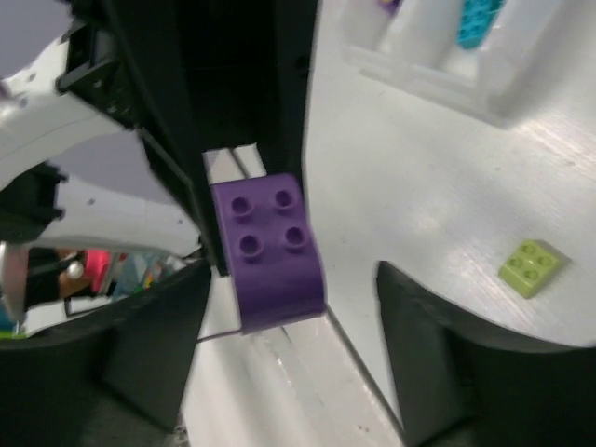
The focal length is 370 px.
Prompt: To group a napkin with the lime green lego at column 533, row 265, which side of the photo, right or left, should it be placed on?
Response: right

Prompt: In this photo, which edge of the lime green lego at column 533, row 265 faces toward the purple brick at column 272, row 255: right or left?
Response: left

